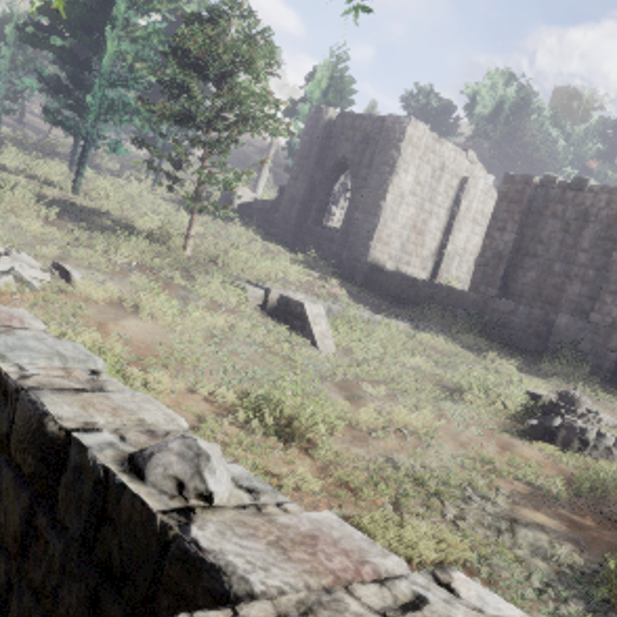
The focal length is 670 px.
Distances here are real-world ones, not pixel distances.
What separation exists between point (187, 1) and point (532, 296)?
17530 millimetres

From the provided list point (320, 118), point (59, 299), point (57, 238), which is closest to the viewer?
point (59, 299)

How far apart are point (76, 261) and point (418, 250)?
18.1m

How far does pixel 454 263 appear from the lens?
32.7 meters

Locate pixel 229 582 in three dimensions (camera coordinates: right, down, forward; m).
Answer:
(-0.26, 0.91, 2.12)

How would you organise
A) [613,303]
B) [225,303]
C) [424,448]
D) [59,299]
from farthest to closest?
[613,303], [225,303], [59,299], [424,448]

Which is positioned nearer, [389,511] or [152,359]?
[389,511]

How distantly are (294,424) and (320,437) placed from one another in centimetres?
49

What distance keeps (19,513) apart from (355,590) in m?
2.25

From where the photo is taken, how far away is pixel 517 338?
23.8m

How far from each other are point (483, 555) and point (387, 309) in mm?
17050

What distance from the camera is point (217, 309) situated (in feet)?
53.9

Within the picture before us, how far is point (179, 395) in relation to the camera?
10.9 m

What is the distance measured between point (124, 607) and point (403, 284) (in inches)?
995

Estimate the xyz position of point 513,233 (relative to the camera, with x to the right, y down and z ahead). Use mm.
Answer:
(7256, -2470, 24508)

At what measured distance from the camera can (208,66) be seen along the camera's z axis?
68.0 ft

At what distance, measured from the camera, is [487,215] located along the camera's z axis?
113 feet

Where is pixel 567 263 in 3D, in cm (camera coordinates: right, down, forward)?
(872, -137, 2309)

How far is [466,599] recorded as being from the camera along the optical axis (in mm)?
2291

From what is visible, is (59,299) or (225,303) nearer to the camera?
(59,299)

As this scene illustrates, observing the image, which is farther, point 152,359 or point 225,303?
point 225,303

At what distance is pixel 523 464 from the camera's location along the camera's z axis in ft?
38.8

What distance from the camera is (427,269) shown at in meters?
32.0
